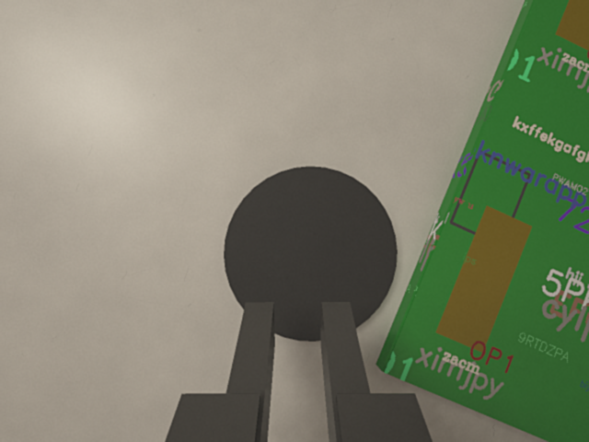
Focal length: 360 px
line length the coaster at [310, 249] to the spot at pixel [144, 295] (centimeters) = 8.4
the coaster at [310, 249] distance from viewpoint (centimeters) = 17.8
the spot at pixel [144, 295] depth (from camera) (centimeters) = 17.5
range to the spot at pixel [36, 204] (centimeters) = 17.2
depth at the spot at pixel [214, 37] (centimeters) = 18.1
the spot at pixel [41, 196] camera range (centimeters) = 17.2
